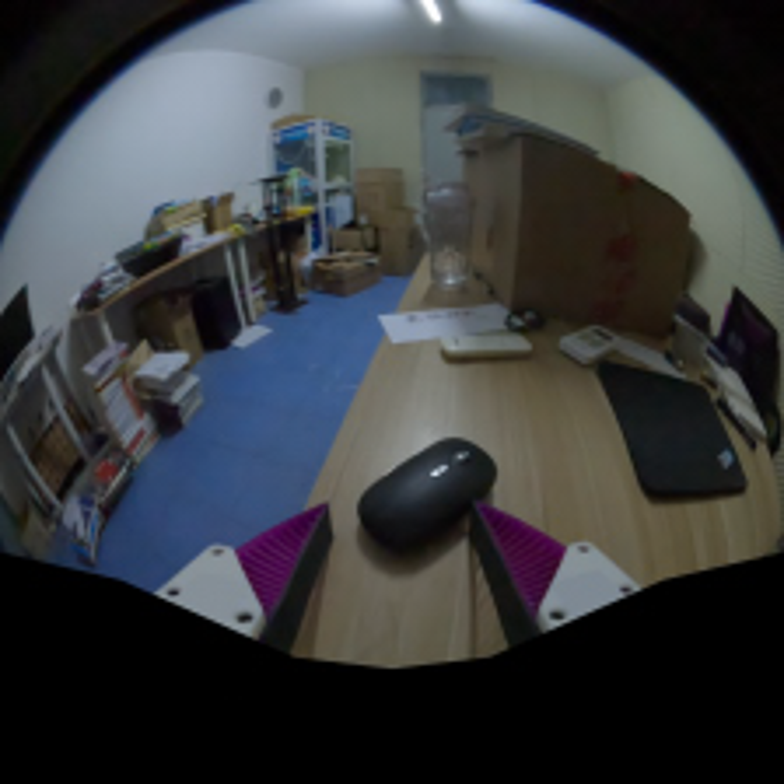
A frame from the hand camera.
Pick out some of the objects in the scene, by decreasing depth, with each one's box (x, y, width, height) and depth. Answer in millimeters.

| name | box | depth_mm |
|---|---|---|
| large brown cardboard box | [382, 224, 42, 52] | 2868 |
| large brown cardboard box | [329, 224, 49, 28] | 2796 |
| stacked cardboard box | [354, 168, 70, 108] | 2614 |
| large brown cardboard box | [354, 168, 52, 60] | 2587 |
| large brown cardboard box | [312, 252, 70, 46] | 2431 |
| white paper sheet | [231, 326, 42, 24] | 2040 |
| large brown cardboard box | [136, 290, 67, 78] | 1447 |
| stack of papers | [133, 350, 56, 46] | 1112 |
| clear plastic pitcher | [424, 182, 48, 108] | 457 |
| white paper sheet | [378, 304, 130, 39] | 425 |
| white paper sheet | [616, 336, 70, 42] | 382 |
| large brown cardboard box | [462, 130, 228, 206] | 370 |
| white power bank | [441, 329, 91, 31] | 362 |
| white calculator | [560, 326, 60, 38] | 361 |
| black computer mouse | [357, 438, 140, 115] | 177 |

